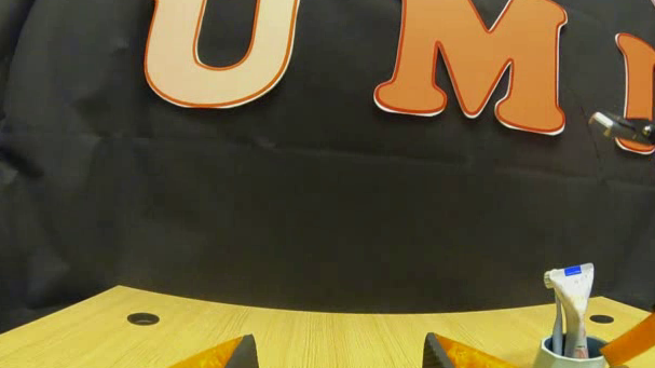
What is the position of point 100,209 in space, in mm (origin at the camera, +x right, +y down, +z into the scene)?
(-424, 50, 546)

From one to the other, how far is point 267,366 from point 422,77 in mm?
548

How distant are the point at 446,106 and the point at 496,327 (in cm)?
45.9

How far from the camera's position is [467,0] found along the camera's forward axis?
51.5 cm

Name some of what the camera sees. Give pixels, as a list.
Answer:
- toothbrush (567, 312)

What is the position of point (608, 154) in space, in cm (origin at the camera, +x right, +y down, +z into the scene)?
(59.0, -7.7, 55.3)

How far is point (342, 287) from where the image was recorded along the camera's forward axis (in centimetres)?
58.7

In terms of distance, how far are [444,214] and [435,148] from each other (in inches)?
5.13

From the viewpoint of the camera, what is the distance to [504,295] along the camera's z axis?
59.6 centimetres

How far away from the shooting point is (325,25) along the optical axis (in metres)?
0.52

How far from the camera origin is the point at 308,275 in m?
0.58

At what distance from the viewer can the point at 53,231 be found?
0.50 meters

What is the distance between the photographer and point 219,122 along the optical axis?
54.1 cm

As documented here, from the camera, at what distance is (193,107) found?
20.93 inches

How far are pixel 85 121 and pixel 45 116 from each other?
0.279ft
